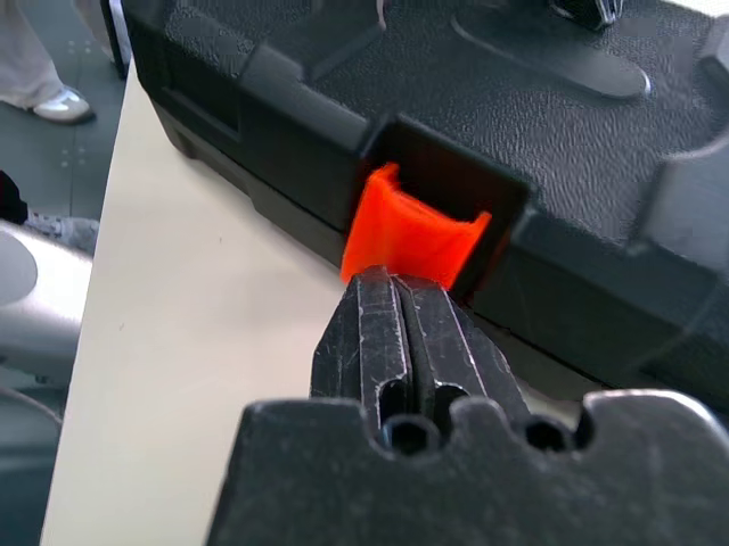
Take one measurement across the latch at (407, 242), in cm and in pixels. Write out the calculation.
True size ≈ 3.0 cm
Edge pixels: (355, 215), (460, 270)
Apparent size = √((460 - 355)² + (270 - 215)²) = 119 px
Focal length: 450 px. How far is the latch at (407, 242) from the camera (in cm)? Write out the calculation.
Distance from the camera = focal length · true size / apparent size = 450 · 3.0 / 119 = 11.3 cm
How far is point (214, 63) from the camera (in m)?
0.127
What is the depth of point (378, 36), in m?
0.127
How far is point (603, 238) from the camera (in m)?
0.095
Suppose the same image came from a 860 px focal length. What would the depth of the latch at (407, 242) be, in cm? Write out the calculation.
Distance from the camera = focal length · true size / apparent size = 860 · 3.0 / 119 = 21.7 cm
